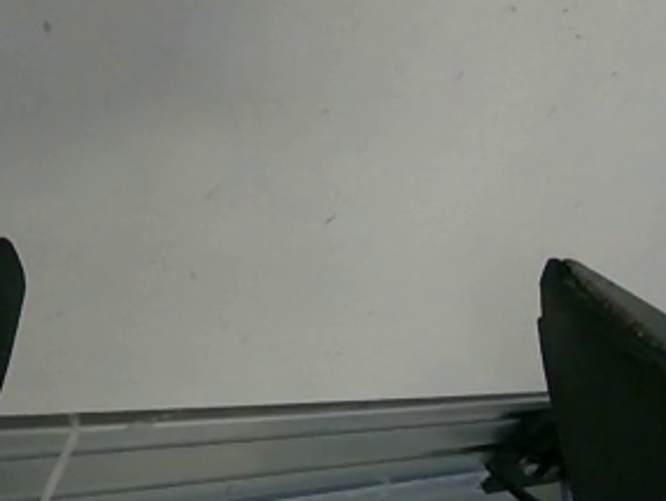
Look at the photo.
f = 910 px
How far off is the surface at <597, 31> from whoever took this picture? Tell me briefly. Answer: The camera sees the surface at <597, 31> at a depth of 36.6 cm.
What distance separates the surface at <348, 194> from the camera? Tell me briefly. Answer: Measured from the camera, the surface at <348, 194> is 36.1 cm away.
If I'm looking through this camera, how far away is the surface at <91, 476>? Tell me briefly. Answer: The surface at <91, 476> has a depth from the camera of 40.3 cm.
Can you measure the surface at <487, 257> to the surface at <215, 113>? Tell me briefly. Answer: Going straight from the surface at <487, 257> to the surface at <215, 113> covers 18.7 cm.
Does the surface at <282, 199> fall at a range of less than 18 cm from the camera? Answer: No.
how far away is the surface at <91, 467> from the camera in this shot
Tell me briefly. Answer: The camera is separated from the surface at <91, 467> by 40.0 cm.
